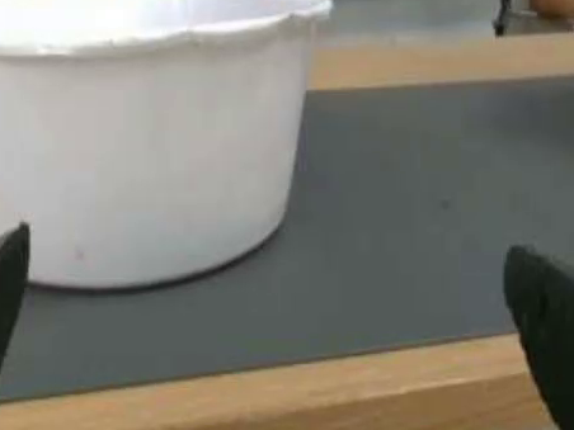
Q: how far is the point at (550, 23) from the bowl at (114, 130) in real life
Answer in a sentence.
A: The vector from the bowl at (114, 130) to the point at (550, 23) has a length of 2177 millimeters.
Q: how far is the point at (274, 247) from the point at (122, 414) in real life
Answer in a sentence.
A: The vector from the point at (122, 414) to the point at (274, 247) has a length of 135 millimeters.
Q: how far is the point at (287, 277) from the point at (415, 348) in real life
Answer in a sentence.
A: The vector from the point at (415, 348) to the point at (287, 277) has a length of 74 millimeters.
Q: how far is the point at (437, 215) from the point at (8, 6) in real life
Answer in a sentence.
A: The vector from the point at (8, 6) to the point at (437, 215) has a length of 301 millimeters.
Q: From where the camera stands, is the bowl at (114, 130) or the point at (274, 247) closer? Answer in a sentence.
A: Looking at the bowl at (114, 130) and the point at (274, 247), the camera sits closer to the bowl at (114, 130).
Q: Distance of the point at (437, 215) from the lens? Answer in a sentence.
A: The point at (437, 215) sits 398 millimeters from the camera.
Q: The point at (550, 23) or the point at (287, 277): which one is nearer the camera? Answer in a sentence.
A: Of the point at (550, 23) and the point at (287, 277), nearest the camera position is the point at (287, 277).
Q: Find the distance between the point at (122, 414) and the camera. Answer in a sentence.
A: Judging by eye, the point at (122, 414) is 240 millimeters from the camera.
